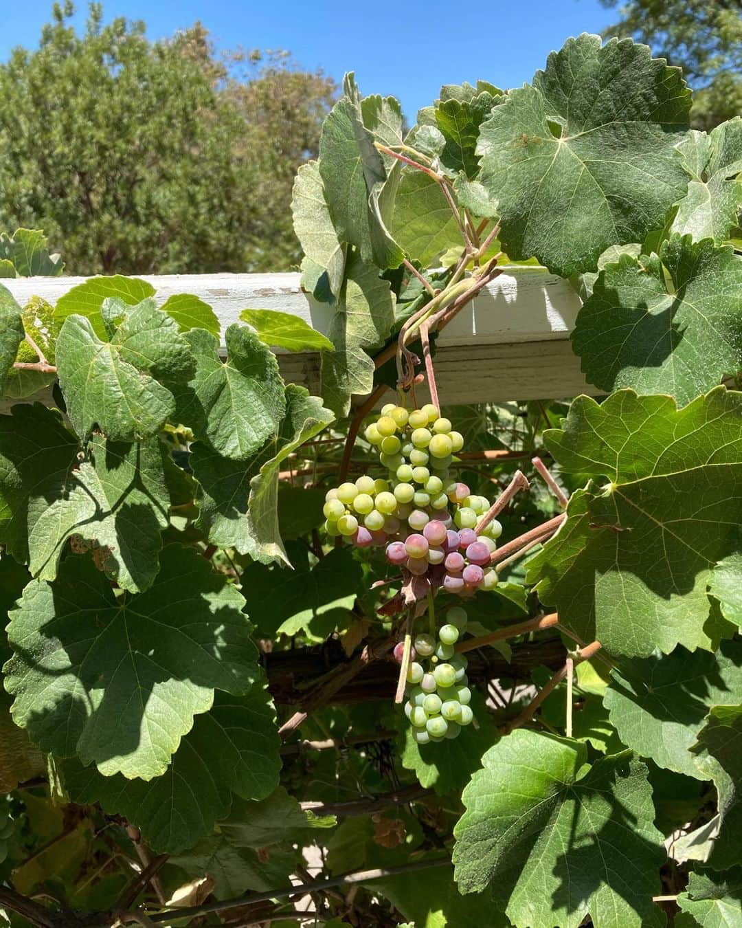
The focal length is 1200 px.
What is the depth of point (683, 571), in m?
0.800
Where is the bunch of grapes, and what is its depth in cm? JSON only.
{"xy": [418, 504], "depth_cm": 77.9}
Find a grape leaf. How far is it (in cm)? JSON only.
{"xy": [586, 152], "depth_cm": 80.6}
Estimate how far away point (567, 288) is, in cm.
87.7
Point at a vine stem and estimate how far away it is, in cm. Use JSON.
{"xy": [508, 633], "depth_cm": 85.3}
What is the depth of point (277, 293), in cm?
85.0
